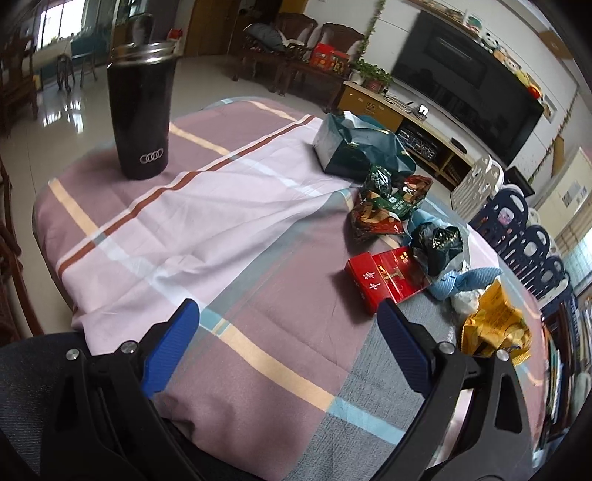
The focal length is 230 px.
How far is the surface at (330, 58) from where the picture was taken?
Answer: Roughly 1666 millimetres from the viewpoint.
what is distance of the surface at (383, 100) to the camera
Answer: Around 1688 millimetres.
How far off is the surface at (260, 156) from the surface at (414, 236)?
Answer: 231 millimetres
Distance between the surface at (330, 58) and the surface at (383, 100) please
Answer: ~665 millimetres
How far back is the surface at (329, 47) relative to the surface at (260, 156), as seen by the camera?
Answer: Something like 1269 millimetres.
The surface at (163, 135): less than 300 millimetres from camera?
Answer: yep
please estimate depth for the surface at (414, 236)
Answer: The camera is 235 millimetres from the surface at (414, 236).
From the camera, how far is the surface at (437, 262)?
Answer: Depth: 190 millimetres.
